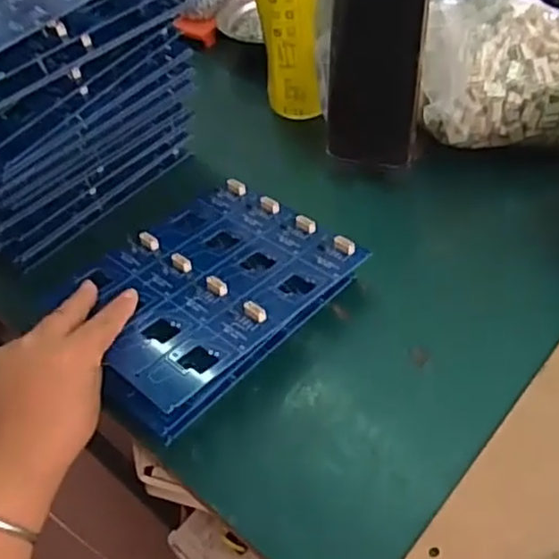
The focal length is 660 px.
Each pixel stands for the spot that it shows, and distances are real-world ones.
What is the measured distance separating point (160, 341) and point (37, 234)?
0.182 meters

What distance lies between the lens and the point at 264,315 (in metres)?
0.455

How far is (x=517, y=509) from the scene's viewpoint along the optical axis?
0.370 meters

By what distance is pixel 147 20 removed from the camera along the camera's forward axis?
546 mm

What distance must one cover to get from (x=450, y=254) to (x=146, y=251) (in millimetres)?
246

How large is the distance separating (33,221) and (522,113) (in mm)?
411

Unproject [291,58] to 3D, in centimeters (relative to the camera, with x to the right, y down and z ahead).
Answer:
(1.3, -20.0, 62.6)

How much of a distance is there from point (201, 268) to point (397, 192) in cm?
22.3

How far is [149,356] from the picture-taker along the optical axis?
0.446 m

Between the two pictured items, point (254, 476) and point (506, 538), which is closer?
point (506, 538)

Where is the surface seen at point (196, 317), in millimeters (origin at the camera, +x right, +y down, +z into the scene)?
(-58, 28, 469)

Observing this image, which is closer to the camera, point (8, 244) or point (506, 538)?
point (506, 538)

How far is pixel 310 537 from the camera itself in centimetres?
38.1

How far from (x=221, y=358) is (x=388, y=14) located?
0.305 metres

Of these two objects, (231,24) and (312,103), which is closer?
(312,103)

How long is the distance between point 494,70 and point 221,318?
1.003 ft

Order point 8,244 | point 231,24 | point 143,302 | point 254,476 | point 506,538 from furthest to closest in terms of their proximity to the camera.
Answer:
point 231,24 > point 8,244 > point 143,302 > point 254,476 > point 506,538

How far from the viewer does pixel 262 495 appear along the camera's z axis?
406 mm

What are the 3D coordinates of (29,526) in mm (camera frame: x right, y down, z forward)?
(-139, 138, 372)

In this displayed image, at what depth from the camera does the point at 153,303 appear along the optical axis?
1.589ft

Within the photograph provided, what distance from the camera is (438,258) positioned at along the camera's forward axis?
54.4 centimetres

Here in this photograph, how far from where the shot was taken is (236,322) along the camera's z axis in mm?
462

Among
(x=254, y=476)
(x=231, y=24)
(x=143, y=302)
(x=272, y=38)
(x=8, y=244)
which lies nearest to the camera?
(x=254, y=476)
